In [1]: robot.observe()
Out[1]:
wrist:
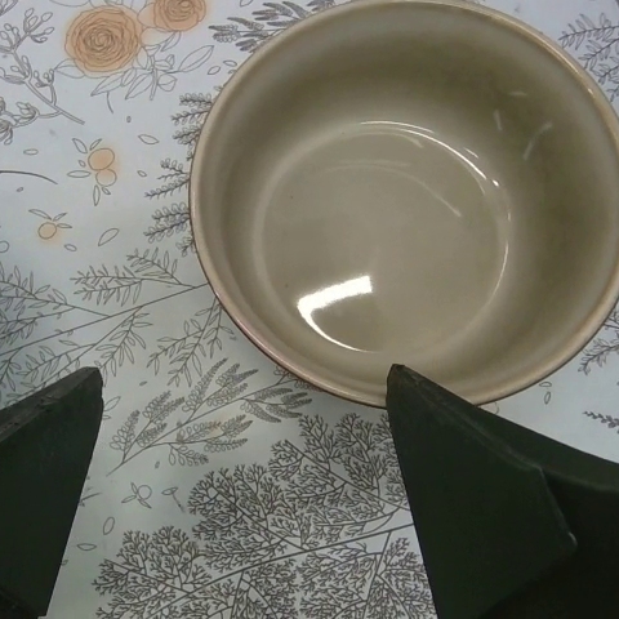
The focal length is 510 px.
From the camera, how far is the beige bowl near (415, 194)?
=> The camera is 20.9 centimetres from the beige bowl near (415, 194).
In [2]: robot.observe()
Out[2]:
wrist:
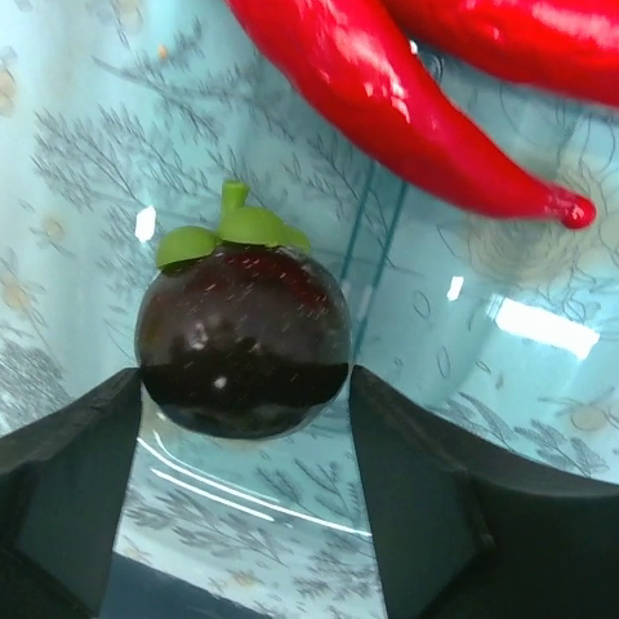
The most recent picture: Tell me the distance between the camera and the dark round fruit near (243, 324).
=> Around 12.7 centimetres.
